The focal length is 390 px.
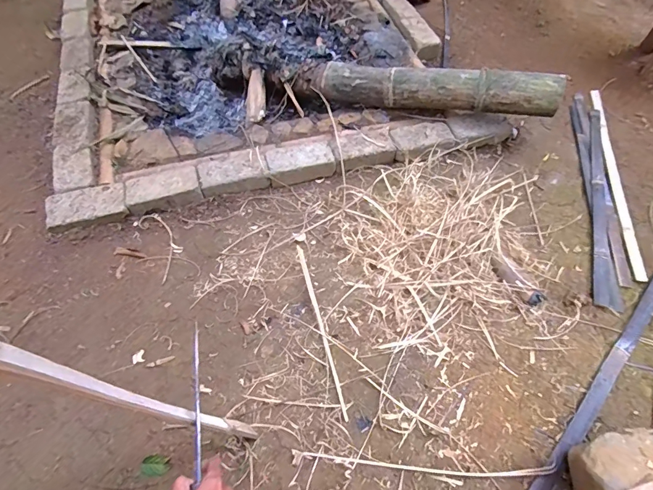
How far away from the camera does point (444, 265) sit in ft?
3.355

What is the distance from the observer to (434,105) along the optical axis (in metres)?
1.275

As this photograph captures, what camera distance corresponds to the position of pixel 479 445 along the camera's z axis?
2.727 feet

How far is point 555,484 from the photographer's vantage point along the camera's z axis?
0.780 m

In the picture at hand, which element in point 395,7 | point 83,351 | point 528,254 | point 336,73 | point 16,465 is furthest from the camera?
point 395,7

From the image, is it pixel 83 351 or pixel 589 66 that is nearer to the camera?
pixel 83 351

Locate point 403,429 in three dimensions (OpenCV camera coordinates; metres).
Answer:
(0.169, 0.405, 0.854)

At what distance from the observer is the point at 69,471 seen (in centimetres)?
79.0

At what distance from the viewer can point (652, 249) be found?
3.678ft

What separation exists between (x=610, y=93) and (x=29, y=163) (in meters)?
2.141

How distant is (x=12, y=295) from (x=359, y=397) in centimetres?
91.6

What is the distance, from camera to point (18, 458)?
807 millimetres

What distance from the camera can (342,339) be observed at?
38.11 inches

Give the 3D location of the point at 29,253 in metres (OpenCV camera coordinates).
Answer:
(-0.810, 0.023, 1.061)

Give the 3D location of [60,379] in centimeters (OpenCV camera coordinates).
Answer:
(-23.2, 11.7, 33.8)

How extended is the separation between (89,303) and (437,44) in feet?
5.096

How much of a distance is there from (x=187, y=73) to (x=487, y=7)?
4.849 feet

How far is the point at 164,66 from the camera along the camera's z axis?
1.604 m

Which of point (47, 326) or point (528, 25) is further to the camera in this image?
point (528, 25)

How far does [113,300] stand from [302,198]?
0.601m

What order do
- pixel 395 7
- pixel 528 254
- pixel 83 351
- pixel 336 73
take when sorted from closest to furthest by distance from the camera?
pixel 83 351, pixel 528 254, pixel 336 73, pixel 395 7

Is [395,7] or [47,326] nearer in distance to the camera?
[47,326]

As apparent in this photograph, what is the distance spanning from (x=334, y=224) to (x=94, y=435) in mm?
779
